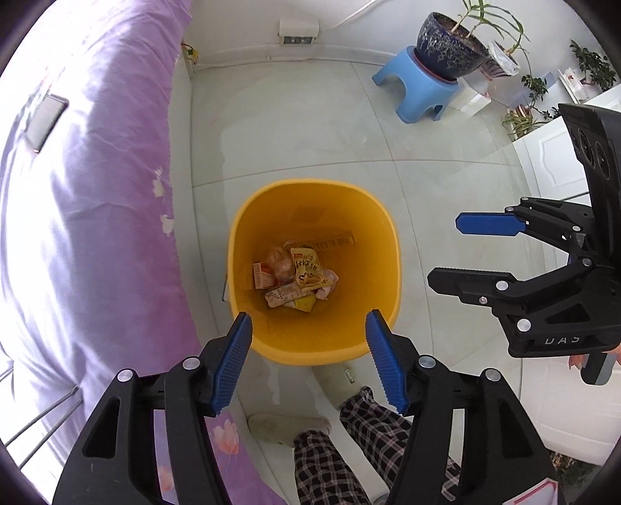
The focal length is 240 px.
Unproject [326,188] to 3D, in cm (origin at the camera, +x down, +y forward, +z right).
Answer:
(-8.5, 29.5, 2.2)

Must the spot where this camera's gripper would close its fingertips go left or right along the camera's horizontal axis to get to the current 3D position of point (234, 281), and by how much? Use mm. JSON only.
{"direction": "left", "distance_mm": 84}

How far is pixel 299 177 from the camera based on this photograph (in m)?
0.67

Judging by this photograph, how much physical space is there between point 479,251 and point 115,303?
3.484 feet

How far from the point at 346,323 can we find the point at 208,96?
0.82 m

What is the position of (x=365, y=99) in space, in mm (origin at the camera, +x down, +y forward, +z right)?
(-598, 753, 214)

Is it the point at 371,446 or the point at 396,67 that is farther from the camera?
the point at 396,67

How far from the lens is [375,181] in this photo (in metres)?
0.72

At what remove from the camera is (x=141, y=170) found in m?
0.20

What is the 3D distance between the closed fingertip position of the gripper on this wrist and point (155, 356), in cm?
16.1

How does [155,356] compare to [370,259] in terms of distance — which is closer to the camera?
[155,356]

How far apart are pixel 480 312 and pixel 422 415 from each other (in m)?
0.98

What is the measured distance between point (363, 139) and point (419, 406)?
81.6cm

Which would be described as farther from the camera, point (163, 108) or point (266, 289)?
point (266, 289)

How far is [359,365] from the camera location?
64.2 centimetres

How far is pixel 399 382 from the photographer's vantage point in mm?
70

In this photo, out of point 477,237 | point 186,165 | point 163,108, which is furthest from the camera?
point 477,237

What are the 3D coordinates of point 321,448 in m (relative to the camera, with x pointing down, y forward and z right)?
(0.479, 0.451, 0.031)

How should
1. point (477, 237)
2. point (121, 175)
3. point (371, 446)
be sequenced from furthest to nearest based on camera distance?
point (477, 237) > point (371, 446) > point (121, 175)

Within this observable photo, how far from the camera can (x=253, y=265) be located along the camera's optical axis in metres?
0.44

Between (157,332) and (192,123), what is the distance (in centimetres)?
70.8

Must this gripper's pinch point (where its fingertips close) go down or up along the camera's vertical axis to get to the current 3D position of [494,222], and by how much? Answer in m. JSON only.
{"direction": "up", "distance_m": 0.060}

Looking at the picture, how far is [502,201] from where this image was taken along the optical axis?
2.818ft

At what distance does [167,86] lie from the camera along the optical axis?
259 mm

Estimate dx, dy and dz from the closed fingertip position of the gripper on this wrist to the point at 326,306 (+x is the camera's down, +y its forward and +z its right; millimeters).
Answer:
(69, 348, 34)

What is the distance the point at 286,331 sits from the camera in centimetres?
36.0

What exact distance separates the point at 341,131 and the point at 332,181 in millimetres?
547
